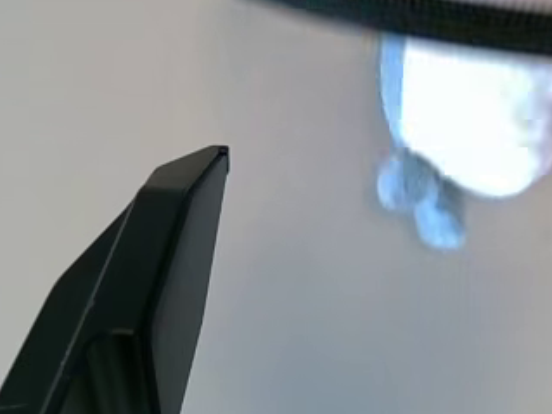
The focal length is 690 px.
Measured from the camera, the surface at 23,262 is 25.9 centimeters away.
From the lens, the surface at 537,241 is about 22.1 centimeters away.
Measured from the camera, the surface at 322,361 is 22.6 centimeters away.
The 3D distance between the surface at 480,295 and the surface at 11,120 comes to 18.8 centimeters.
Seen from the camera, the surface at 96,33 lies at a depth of 28.0 centimeters.
